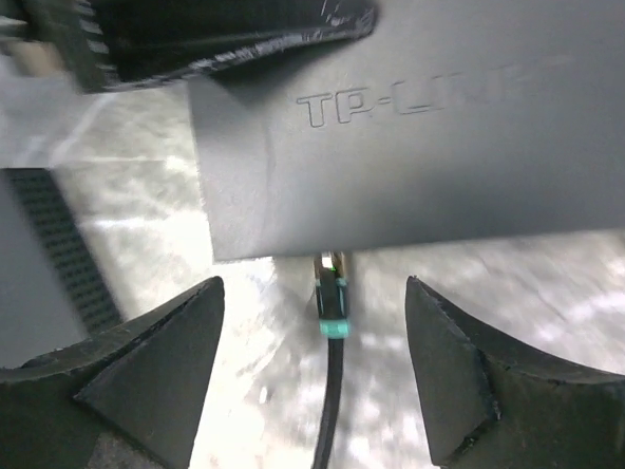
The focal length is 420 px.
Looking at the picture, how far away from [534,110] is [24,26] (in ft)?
0.455

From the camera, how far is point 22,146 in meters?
0.199

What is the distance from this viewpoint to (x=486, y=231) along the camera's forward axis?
134 mm

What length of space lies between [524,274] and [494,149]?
56mm

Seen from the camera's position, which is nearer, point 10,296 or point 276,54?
point 276,54

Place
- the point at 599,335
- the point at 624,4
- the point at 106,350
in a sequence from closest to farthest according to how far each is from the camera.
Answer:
1. the point at 106,350
2. the point at 624,4
3. the point at 599,335

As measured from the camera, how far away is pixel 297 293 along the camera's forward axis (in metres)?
0.179

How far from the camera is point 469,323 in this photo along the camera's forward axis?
0.322ft

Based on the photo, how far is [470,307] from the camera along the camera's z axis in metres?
0.164

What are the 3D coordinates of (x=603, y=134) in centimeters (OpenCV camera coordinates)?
(8.8, -3.0, 12.2)

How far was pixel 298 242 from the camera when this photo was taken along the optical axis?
0.149m

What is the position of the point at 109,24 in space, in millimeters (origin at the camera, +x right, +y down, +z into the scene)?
(-51, -52, 105)

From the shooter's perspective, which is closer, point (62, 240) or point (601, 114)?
point (601, 114)

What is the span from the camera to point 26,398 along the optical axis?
0.055 m

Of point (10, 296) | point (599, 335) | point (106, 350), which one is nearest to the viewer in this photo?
point (106, 350)

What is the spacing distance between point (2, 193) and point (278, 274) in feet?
0.388

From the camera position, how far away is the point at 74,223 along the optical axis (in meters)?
0.196

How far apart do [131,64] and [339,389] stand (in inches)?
5.59

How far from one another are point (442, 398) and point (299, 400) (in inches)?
4.06

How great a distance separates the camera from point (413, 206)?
0.138 meters

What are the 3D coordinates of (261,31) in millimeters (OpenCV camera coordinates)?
(-15, -59, 121)

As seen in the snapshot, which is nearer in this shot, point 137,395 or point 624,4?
point 137,395

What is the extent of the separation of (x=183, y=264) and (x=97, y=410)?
4.81 inches
